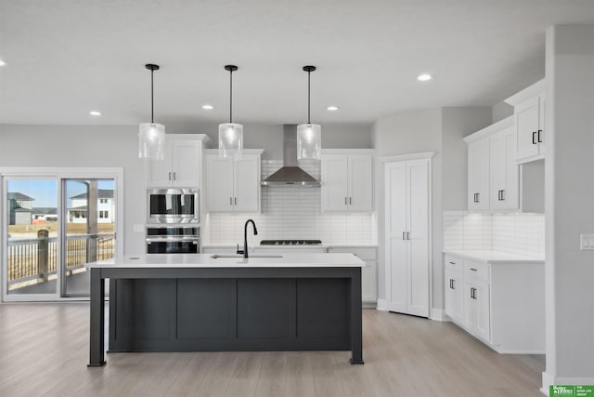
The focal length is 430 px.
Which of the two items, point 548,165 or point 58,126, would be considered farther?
point 58,126

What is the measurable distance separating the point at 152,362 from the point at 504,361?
3.24 metres

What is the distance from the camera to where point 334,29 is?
3.30 m

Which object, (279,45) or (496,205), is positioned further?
(496,205)

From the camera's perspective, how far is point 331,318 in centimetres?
419

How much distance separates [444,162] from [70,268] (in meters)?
5.79

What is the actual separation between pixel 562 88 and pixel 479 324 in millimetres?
2447

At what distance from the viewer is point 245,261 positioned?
4.02 metres

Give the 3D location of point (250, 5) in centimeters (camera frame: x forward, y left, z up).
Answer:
(291, 32, 132)

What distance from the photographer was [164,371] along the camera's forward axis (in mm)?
3693

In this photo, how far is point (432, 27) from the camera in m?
3.26

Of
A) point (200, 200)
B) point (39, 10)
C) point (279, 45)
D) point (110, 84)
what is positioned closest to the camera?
point (39, 10)

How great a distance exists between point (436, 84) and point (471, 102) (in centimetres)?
100

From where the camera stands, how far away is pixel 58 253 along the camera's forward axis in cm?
660

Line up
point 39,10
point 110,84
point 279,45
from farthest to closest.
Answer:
point 110,84
point 279,45
point 39,10

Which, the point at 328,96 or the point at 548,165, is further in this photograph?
the point at 328,96

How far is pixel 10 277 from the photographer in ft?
21.6

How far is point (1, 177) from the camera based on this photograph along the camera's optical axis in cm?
657

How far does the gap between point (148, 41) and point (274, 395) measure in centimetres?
297

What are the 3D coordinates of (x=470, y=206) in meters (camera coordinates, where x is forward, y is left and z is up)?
(5.40, -2.19, -0.11)

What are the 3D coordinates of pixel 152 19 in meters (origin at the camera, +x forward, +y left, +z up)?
(3.12, 1.06, 1.31)

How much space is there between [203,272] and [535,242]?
3.46m

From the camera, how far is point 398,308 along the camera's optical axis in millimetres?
5875
